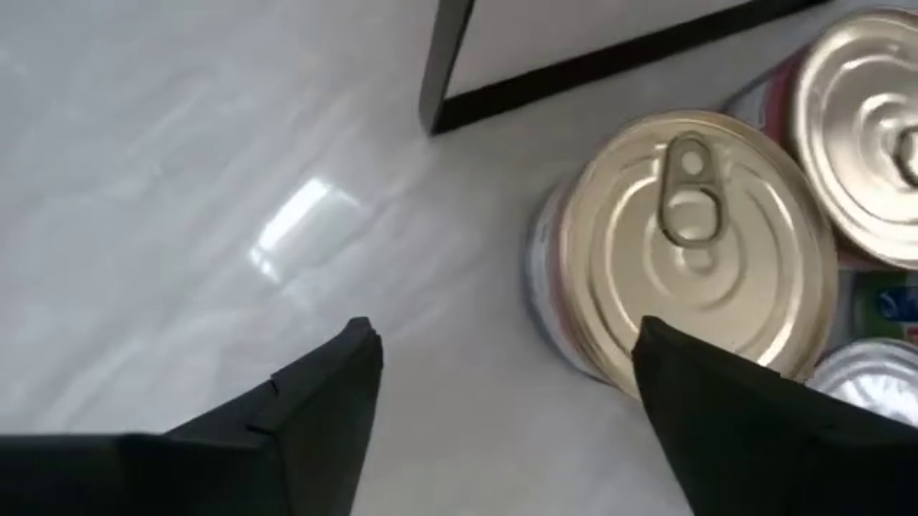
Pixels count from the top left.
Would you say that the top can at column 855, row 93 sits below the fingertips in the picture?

No.

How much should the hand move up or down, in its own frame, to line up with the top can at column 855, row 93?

The gripper should go 5.6 centimetres up.

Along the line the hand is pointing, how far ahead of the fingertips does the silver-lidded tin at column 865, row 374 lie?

Around 2.0 centimetres forward.

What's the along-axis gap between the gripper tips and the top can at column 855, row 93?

5.6 centimetres from the fingertips.

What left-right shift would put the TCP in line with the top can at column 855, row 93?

11.2 centimetres right, more or less.

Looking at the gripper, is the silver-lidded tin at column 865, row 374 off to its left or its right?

Right, that's it.

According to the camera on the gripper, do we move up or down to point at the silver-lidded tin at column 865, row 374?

Down, in its own frame.

